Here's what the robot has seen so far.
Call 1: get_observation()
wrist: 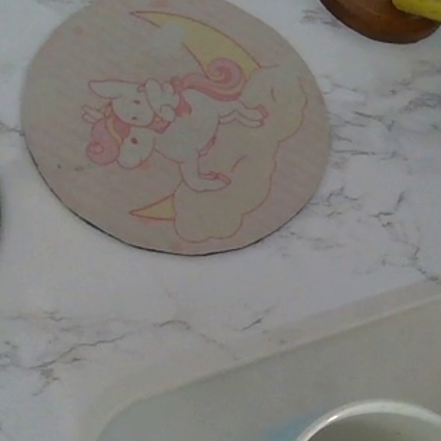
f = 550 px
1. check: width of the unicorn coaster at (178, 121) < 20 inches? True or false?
True
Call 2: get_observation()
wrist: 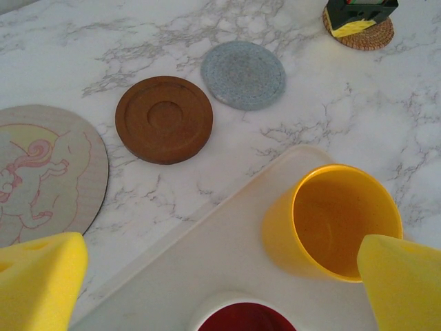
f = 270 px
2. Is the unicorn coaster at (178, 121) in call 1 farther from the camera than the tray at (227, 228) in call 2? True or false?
True
